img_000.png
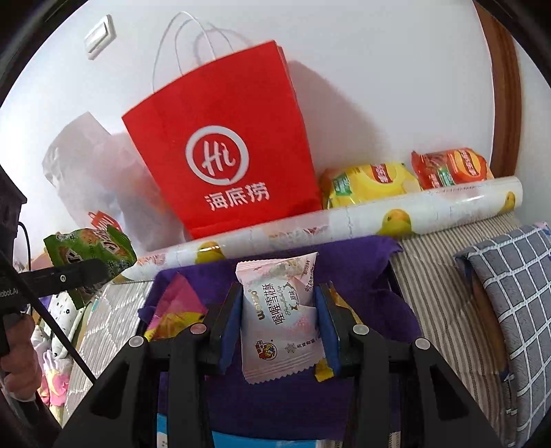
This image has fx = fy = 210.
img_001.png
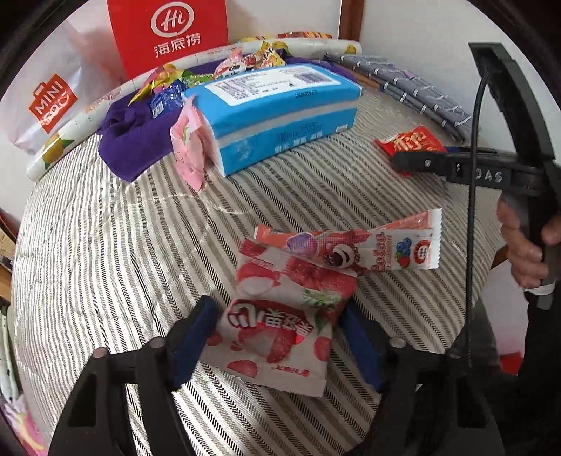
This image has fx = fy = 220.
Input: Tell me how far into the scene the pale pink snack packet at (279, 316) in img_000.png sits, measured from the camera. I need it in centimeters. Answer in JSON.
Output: {"estimate_cm": 10.1}
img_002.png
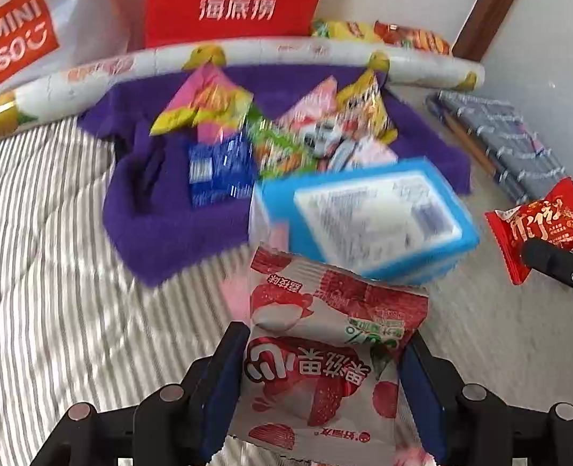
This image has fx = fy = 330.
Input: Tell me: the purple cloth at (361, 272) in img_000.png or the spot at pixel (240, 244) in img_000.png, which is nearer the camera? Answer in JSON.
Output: {"estimate": "purple cloth at (361, 272) in img_000.png"}
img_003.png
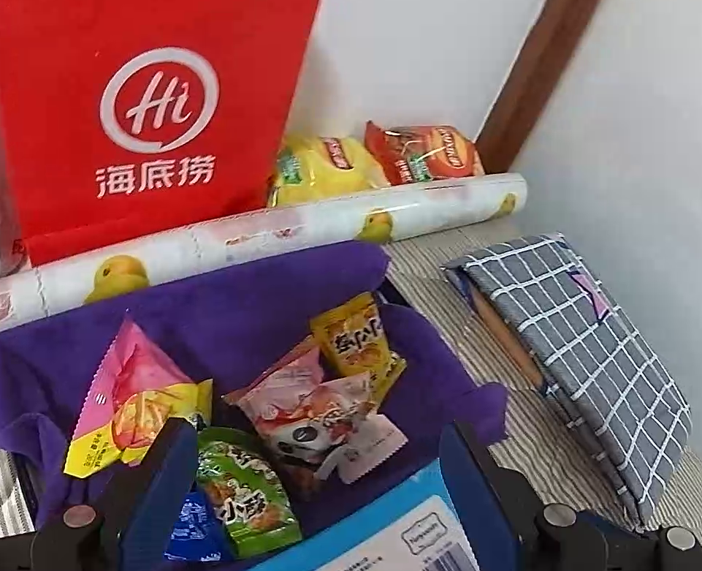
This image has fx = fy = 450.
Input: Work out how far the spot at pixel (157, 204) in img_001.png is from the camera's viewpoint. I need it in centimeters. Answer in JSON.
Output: {"estimate_cm": 15.9}
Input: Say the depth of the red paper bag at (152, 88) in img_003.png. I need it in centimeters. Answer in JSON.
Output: {"estimate_cm": 25.9}
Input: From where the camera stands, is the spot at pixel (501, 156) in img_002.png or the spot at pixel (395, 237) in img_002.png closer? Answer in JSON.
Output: {"estimate": "spot at pixel (395, 237) in img_002.png"}
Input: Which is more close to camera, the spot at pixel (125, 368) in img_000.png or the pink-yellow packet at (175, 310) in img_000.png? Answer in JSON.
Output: {"estimate": "spot at pixel (125, 368) in img_000.png"}
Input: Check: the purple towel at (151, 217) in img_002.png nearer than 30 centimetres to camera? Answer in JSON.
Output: {"estimate": true}
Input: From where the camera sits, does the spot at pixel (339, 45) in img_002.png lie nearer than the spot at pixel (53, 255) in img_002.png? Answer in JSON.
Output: {"estimate": false}
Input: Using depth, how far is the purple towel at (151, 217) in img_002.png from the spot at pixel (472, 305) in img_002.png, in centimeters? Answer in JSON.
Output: {"estimate_cm": 26.6}
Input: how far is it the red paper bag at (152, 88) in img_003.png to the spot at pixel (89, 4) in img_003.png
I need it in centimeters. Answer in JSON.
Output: {"estimate_cm": 7.8}
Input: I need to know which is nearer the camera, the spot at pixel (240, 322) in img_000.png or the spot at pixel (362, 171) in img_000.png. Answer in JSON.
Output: {"estimate": "spot at pixel (240, 322) in img_000.png"}
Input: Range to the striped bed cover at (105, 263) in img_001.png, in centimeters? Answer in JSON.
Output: {"estimate_cm": 13.2}
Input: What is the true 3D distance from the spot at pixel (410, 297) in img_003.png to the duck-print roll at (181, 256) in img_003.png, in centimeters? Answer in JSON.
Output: {"estimate_cm": 23.3}
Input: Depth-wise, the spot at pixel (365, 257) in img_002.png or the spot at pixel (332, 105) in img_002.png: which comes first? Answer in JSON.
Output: {"estimate": "spot at pixel (365, 257) in img_002.png"}
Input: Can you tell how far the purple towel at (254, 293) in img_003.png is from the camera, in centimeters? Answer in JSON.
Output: {"estimate_cm": 36.3}
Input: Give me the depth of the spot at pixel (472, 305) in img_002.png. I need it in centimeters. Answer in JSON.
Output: {"estimate_cm": 25.1}
